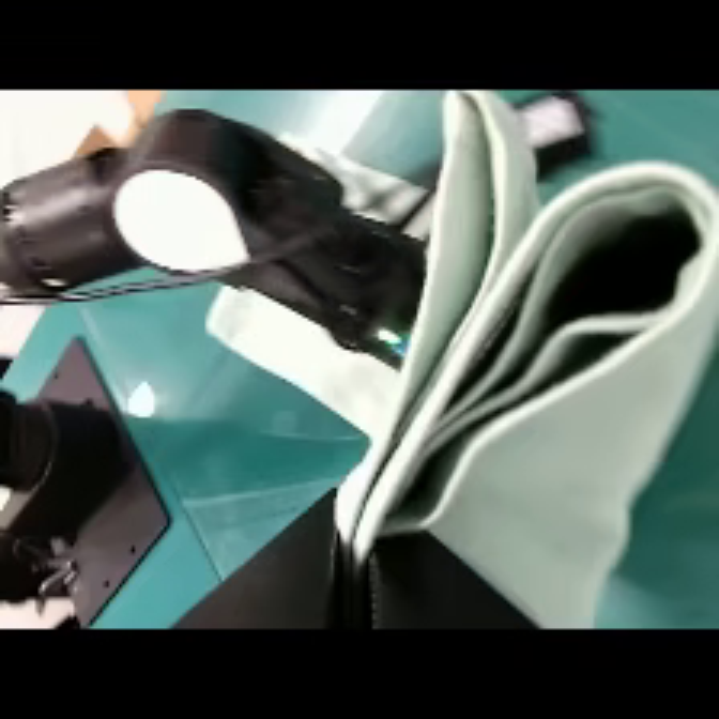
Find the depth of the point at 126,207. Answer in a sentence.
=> The distance from the camera to the point at 126,207 comes out to 367 mm.
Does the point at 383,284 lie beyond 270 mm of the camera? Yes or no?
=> yes
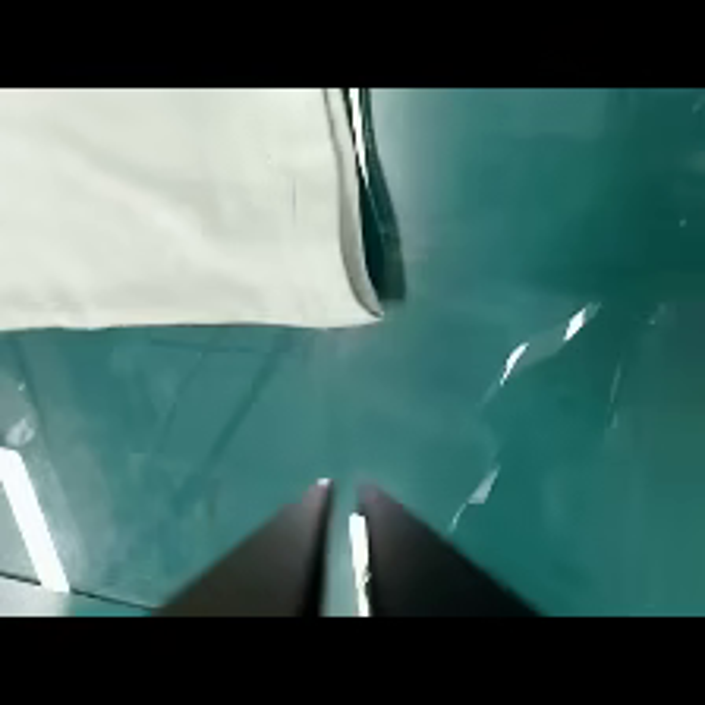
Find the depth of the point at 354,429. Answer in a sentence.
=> The distance from the camera to the point at 354,429 comes out to 256 mm.
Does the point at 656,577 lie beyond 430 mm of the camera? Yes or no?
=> no
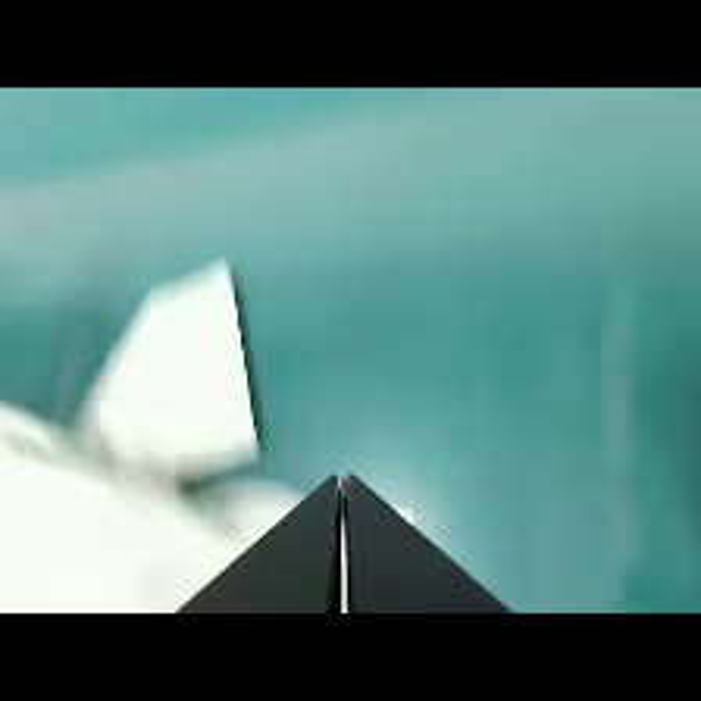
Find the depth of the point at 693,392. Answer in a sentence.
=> The distance from the camera to the point at 693,392 comes out to 459 mm.
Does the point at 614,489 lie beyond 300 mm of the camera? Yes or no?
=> yes
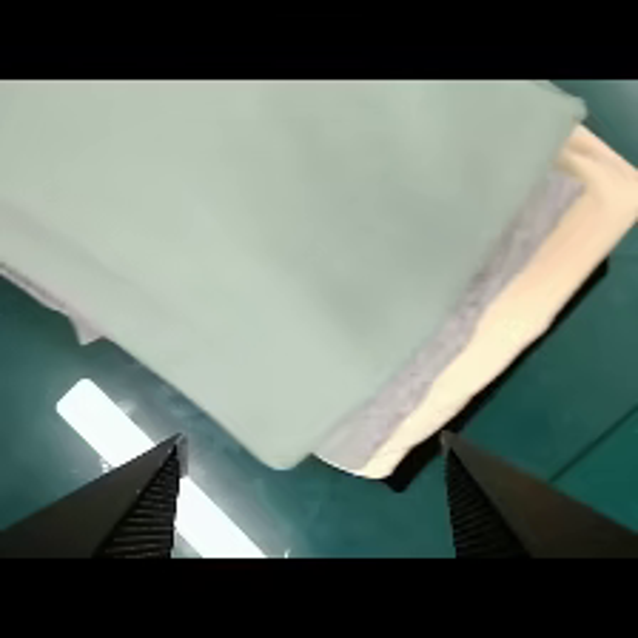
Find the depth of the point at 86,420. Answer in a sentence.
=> The distance from the camera to the point at 86,420 comes out to 399 mm.
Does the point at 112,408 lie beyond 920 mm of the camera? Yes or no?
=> no
